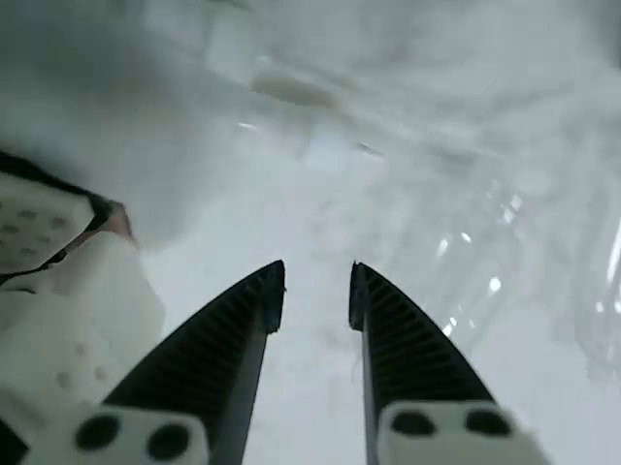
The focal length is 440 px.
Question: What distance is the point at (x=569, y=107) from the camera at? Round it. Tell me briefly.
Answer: The camera is 19 cm from the point at (x=569, y=107).

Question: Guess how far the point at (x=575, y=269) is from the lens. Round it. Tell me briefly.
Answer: Close to 23 cm.

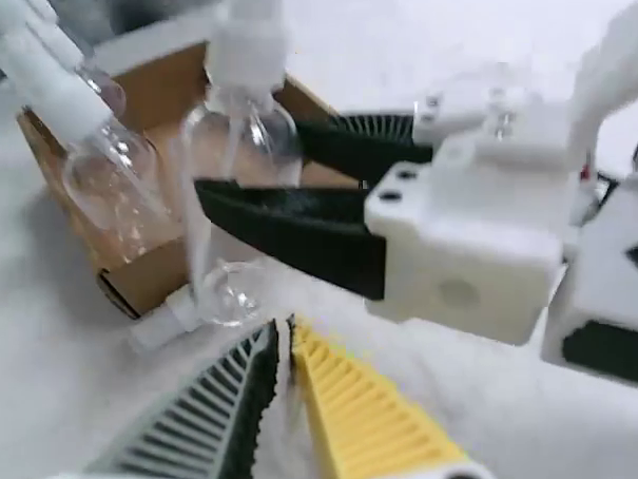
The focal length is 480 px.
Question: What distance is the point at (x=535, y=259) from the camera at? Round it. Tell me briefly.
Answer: The camera is 10 cm from the point at (x=535, y=259).

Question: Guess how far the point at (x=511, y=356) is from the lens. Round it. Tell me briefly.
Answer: Close to 23 cm.

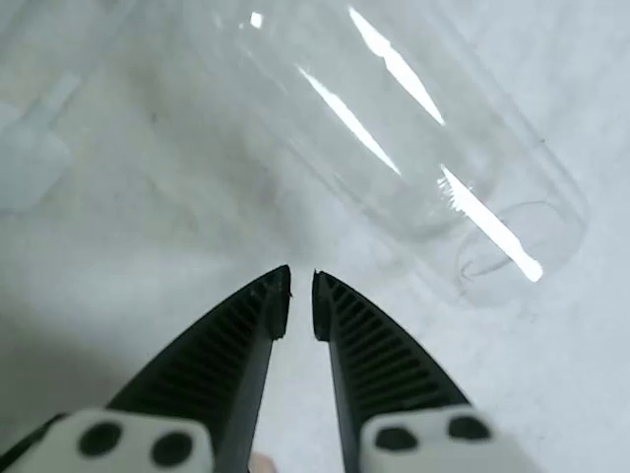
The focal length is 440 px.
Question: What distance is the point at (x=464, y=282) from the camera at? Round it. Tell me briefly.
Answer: The camera is 14 cm from the point at (x=464, y=282).

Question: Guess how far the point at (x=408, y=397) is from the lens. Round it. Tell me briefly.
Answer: Close to 8 cm.

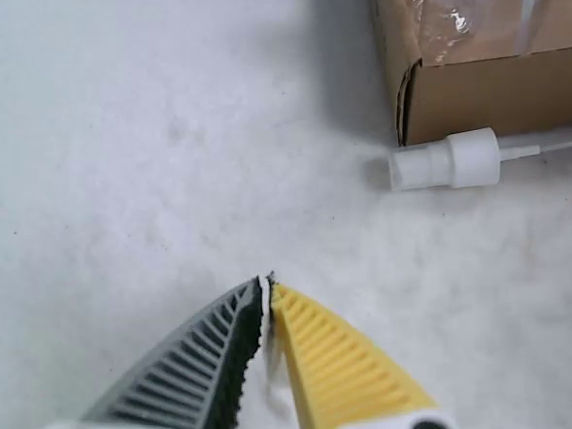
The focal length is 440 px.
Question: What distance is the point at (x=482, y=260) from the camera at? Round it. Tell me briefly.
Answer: The camera is 16 cm from the point at (x=482, y=260).

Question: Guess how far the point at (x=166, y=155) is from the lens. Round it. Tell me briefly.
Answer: Close to 21 cm.

